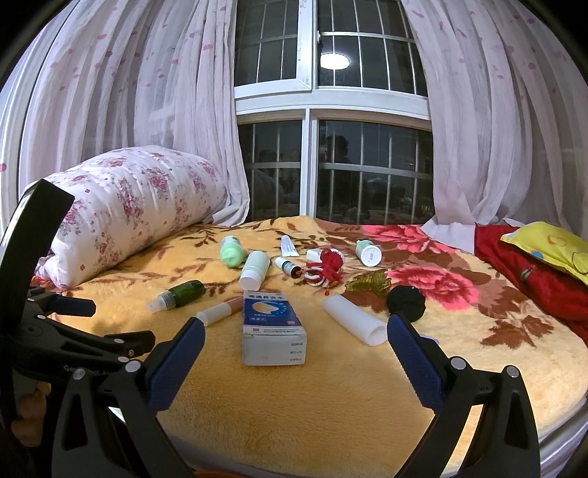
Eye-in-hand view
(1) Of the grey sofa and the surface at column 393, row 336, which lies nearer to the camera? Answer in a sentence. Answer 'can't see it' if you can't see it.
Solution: can't see it
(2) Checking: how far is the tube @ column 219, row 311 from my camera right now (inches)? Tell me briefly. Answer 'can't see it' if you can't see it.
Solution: Somewhere near 9.8 inches.
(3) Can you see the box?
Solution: Yep
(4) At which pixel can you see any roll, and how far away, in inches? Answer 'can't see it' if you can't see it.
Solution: column 355, row 319, 9.2 inches
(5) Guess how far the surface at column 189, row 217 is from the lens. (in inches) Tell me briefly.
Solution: Somewhere near 24.5 inches.
